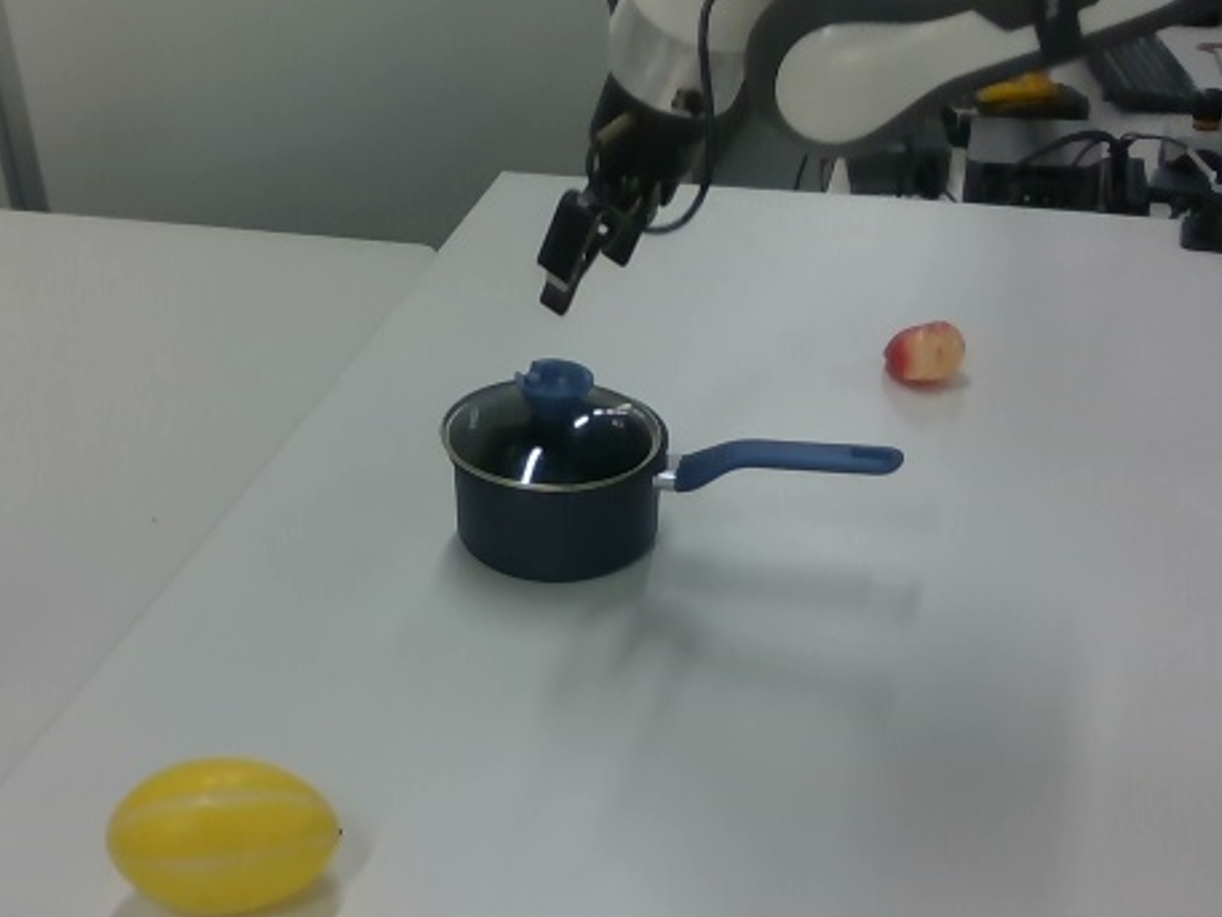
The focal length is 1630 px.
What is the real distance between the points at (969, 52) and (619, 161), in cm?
25.7
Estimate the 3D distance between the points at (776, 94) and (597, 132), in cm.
18.7
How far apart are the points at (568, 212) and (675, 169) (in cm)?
7.4
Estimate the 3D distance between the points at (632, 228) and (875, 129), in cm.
29.9
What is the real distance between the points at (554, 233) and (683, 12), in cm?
16.8
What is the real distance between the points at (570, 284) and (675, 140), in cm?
12.9
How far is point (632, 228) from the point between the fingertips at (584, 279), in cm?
5.1
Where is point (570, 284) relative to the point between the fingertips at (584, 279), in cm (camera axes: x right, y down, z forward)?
-1.5, 1.4, -4.9
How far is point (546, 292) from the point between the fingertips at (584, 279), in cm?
5.4
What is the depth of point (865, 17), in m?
0.86
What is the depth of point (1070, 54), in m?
0.85
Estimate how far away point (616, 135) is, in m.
1.05
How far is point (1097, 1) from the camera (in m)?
0.83
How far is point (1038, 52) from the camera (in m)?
0.85
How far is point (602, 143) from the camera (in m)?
1.06
